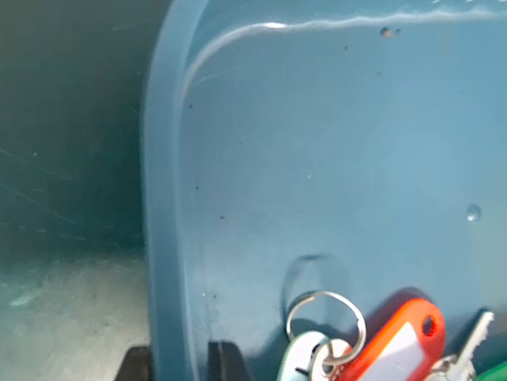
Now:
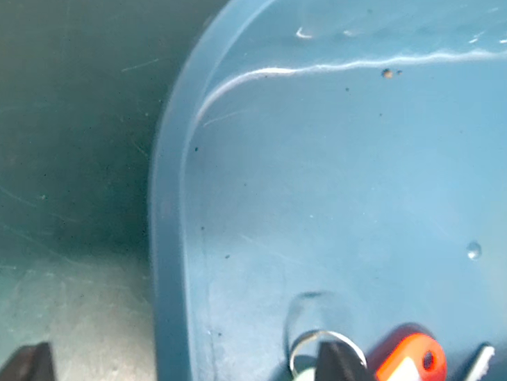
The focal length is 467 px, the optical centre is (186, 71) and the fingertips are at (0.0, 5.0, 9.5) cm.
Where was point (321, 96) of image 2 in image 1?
[317, 54]
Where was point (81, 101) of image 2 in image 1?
[73, 60]
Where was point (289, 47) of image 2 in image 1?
[285, 0]
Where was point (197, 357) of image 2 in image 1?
[191, 316]
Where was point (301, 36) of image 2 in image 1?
out of view
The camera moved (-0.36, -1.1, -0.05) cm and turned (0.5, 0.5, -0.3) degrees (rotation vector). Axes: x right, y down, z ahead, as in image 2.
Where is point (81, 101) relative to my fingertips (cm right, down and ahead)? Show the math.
Same point in image 1: (73, 60)
Lens distortion: small, but non-square pixels can throw off triangulation
Depth ≈ 14.8 cm
Right of the camera = (x − centre x) × depth / focal length = (81 − 186) × 14.8 / 467 = -3.3 cm
Down from the camera = (y − centre y) × depth / focal length = (101 − 71) × 14.8 / 467 = 1.0 cm
Offset = (right, down, depth) − fingertips = (-3.3, 1.0, 14.8) − (0.0, 5.0, 9.5) = (-3.3, -4.0, 5.3) cm
If I closed now, would that point be between the fingertips? no
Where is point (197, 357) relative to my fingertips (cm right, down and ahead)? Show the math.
Same point in image 1: (191, 316)
Lens distortion: small
Without the rotation = (191, 316) rotated by (-0.5, -0.5, 0.3) degrees = (186, 321)
Shift in y = 321 − 357 = -36 px
Pixels from centre = 321 − 71 = 250 px
Depth = (focal length × move down − pixels from centre × move ahead) / shift = (467 × (-1.1) − 250 × (-0.05)) / (-36) = (-513.7 − (-12.5)) / (-36) = -501.2 / (-36) = 13.9 cm
Right of the camera ≈ 0.3 cm
Down from the camera ≈ 7.9 cm
Offset = (right, down, depth) − fingertips = (0.3, 7.9, 13.9) − (0.0, 5.0, 9.5) = (0.3, 2.9, 4.4) cm
If I closed now, would that point be between the fingertips? no
